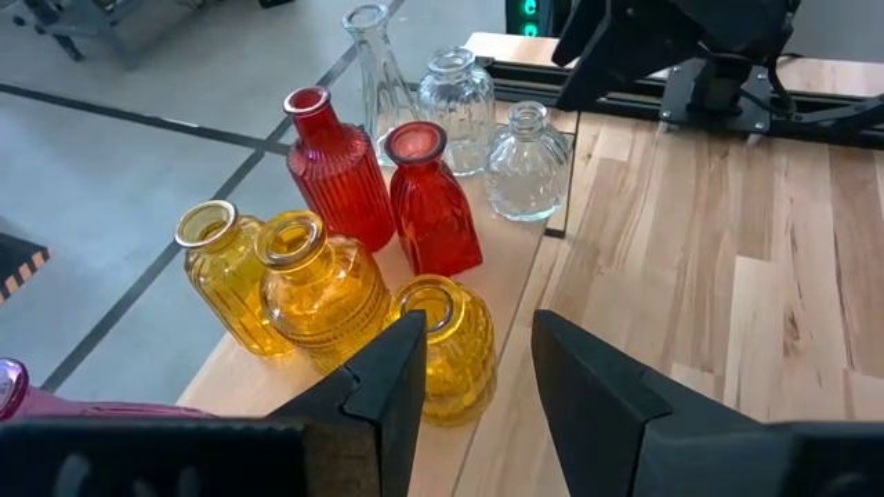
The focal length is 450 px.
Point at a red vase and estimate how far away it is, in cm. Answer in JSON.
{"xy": [333, 163], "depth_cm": 28.9}
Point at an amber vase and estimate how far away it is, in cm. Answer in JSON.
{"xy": [216, 234], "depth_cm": 24.2}
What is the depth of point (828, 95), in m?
0.565
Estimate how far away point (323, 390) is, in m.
0.066
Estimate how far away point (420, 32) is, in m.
2.889
